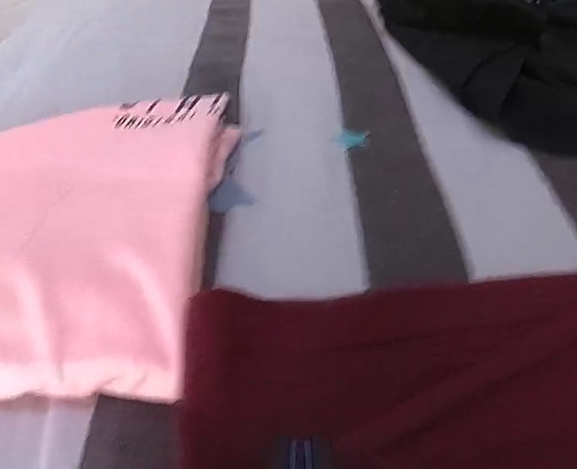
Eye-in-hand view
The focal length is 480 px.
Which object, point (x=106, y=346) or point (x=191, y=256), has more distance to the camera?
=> point (x=191, y=256)
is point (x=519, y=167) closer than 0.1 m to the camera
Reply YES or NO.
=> NO
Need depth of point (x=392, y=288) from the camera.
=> 0.16 m
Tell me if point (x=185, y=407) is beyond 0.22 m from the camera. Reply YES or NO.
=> NO
